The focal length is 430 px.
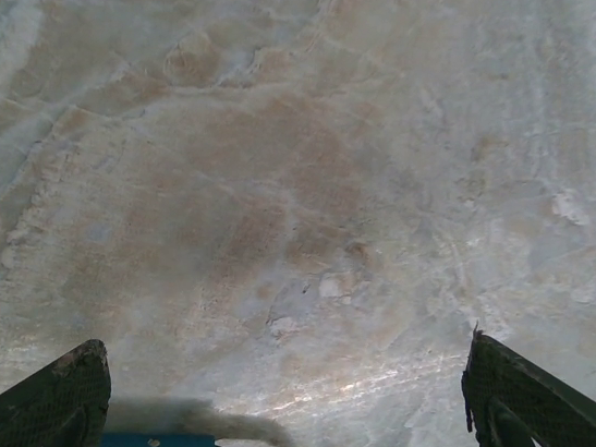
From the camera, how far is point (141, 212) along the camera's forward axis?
0.328 feet

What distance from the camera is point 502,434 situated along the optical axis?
0.084m

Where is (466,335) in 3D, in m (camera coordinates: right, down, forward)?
(0.050, 0.033, 0.128)

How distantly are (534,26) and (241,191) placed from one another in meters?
0.087

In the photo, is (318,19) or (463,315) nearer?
(318,19)

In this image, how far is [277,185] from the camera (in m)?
0.106

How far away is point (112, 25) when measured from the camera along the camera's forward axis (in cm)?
9.0

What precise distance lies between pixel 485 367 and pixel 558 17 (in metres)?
0.092

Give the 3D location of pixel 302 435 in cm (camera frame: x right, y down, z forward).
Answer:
(0.1, 6.1, 12.3)

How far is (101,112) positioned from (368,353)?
93mm

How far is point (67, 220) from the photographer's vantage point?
9.7 cm

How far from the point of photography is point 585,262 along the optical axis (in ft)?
0.432

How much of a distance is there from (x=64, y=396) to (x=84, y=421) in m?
0.011

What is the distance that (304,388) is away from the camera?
0.120m

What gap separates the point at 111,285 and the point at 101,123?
0.038 m

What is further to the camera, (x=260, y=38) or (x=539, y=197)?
(x=539, y=197)

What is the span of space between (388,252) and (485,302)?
3.6 centimetres

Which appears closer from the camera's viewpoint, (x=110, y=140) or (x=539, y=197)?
(x=110, y=140)

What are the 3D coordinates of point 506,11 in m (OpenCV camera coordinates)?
(0.053, -0.054, 0.109)

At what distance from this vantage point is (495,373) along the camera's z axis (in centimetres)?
8.4

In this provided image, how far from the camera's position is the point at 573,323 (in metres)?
0.136
